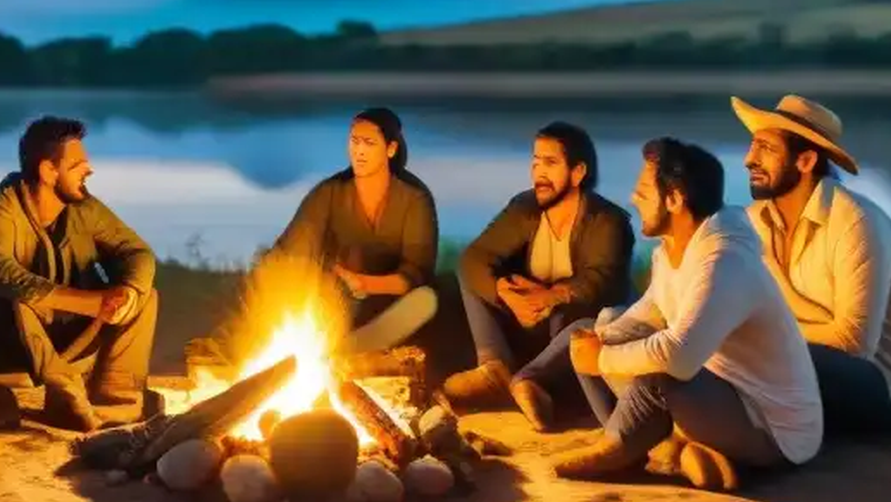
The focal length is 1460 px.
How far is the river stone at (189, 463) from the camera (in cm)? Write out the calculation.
Endpoints: (155, 466), (220, 466)
Actual span ≈ 25.0 cm
Span in pixels = 220 - 155 = 65 px
Distance = focal length · actual span / span in pixels = 1460 · 25.0 / 65 = 561.5 cm
